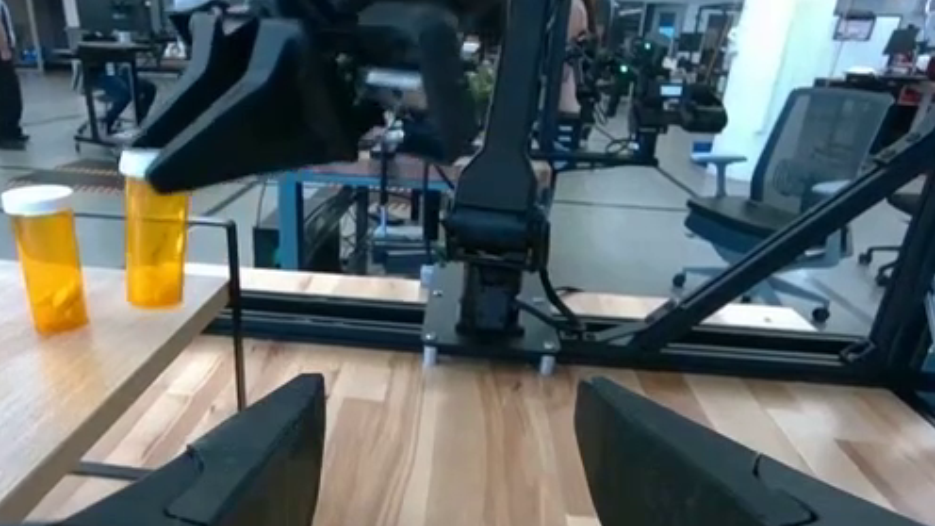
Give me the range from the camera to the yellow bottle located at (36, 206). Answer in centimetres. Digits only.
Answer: 25.7
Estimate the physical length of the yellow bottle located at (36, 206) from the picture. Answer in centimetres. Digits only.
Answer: 6.5
